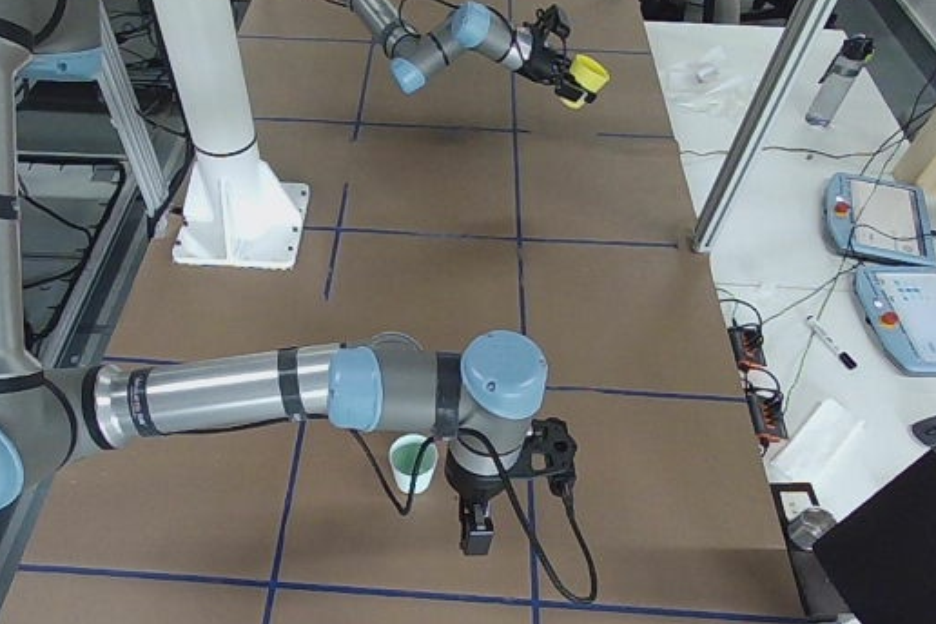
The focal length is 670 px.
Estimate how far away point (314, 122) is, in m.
1.708
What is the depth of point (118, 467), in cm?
114.1
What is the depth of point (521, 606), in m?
1.002
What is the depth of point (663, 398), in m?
1.224
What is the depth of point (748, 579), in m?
1.027
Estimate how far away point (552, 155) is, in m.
1.643
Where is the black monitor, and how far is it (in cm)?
(906, 557), 82.6 cm
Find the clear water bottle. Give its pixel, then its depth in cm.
(858, 48), 174.0 cm
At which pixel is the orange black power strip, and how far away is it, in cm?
(760, 392), 129.5 cm
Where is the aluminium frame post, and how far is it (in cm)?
(817, 0), 101.5 cm
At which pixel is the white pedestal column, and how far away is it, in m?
(234, 209), 1.369 m
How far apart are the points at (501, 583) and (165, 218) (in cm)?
103.8
